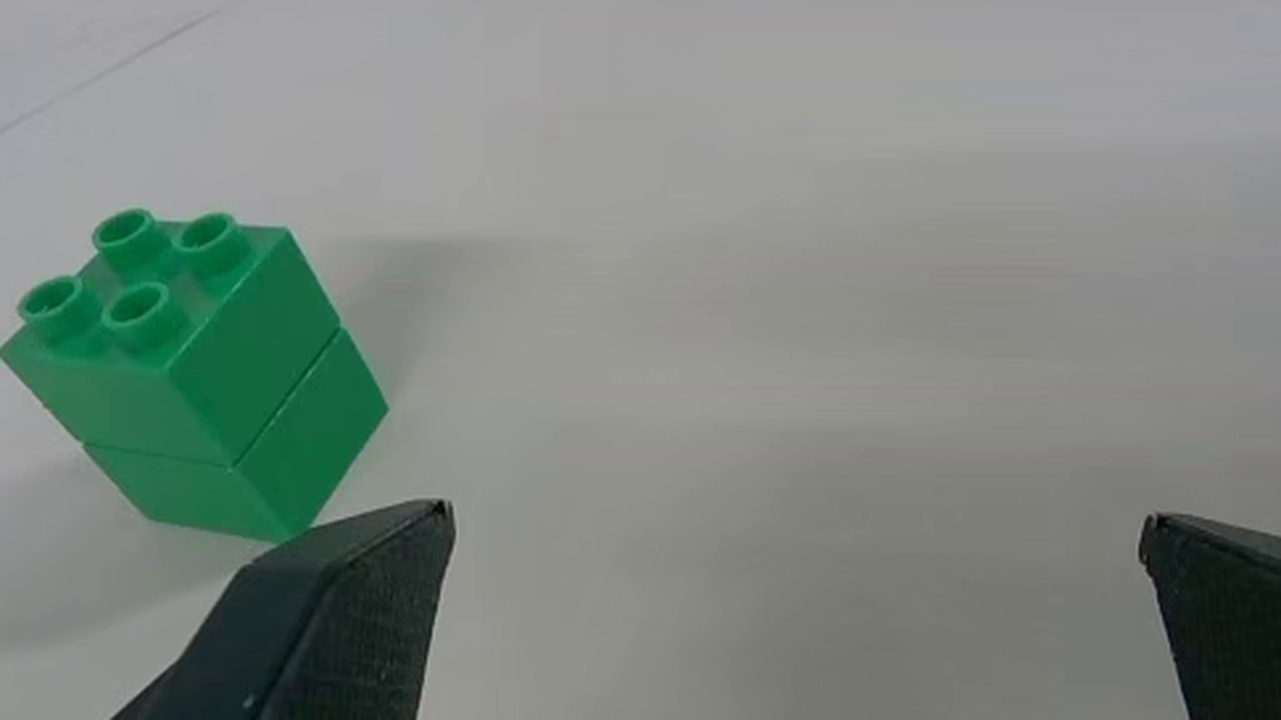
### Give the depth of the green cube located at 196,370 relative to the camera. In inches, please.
I'd say 5.8 inches.

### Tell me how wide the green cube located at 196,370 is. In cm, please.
Looks like 5.2 centimetres.

